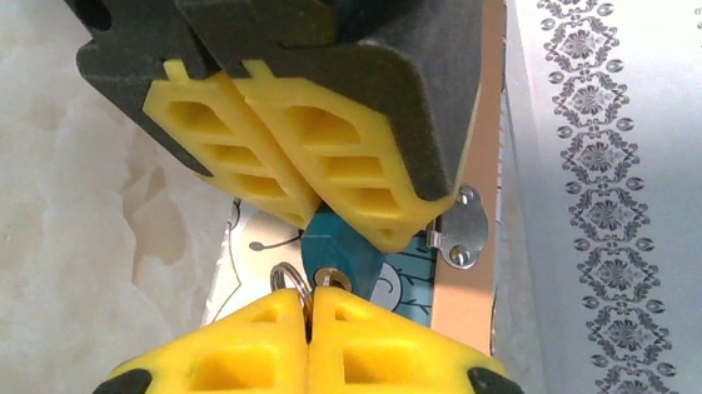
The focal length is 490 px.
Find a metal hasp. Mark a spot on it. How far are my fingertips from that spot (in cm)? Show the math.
Where the fingertips would meet: at (305, 316), depth ≈ 9.3 cm
Metal hasp: at (458, 234), depth ≈ 12.4 cm
Forward = object depth − fingertip depth = 12.4 − 9.3 = 3.1 cm
Right of the fingertips ≈ 3.9 cm
Down from the fingertips ≈ -0.9 cm
Total distance = √(forward² + right² + down²) = √(3.1² + 3.9² + (-0.9)²) = 5.1 cm
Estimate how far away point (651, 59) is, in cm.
47.8
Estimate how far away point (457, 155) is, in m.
0.078
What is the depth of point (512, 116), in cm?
55.7
